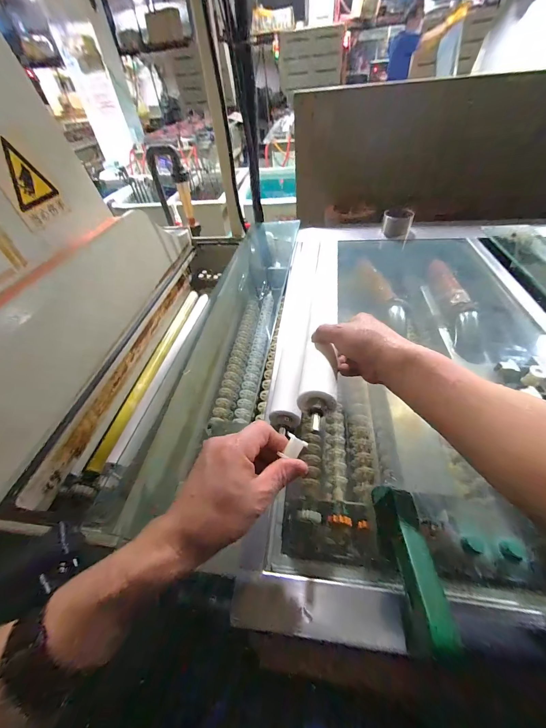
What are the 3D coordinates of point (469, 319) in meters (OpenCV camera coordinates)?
(0.462, -0.104, 0.640)

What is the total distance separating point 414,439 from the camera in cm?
46.8

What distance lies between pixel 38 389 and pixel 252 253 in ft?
2.59

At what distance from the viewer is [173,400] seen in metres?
0.56

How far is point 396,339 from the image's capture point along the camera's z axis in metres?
0.31

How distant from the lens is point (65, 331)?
1.756 feet

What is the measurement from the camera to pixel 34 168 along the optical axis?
0.48m

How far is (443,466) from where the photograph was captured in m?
0.43

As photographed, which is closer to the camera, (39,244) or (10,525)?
(10,525)

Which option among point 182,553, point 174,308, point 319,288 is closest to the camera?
point 182,553

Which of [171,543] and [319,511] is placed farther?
[319,511]

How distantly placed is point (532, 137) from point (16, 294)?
6.081ft

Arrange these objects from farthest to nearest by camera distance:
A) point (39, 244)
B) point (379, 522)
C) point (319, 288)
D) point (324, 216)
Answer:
1. point (324, 216)
2. point (319, 288)
3. point (39, 244)
4. point (379, 522)

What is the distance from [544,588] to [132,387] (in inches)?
31.56

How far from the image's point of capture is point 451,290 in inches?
28.06

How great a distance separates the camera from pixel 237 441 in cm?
24.3

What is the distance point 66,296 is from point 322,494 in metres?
0.62

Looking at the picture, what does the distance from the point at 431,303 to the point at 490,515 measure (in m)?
0.59

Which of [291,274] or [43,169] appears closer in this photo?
[43,169]

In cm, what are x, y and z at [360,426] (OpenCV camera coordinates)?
(19.9, 14.3, 62.0)

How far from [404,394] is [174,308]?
2.705 feet

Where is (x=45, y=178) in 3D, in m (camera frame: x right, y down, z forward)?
(-0.422, -0.345, 0.505)

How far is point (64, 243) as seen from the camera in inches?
21.76
